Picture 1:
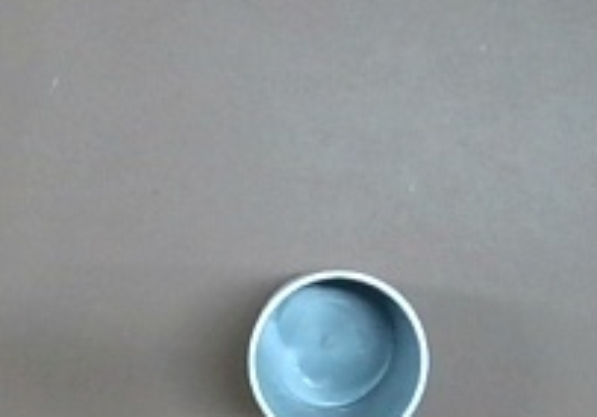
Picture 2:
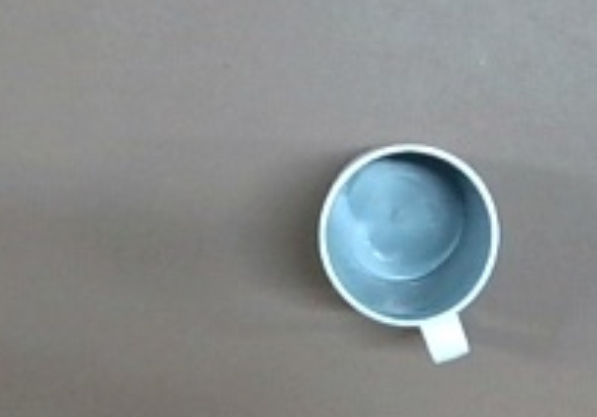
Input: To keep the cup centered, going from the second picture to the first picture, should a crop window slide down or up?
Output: down
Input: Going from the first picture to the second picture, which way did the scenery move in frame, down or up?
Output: up
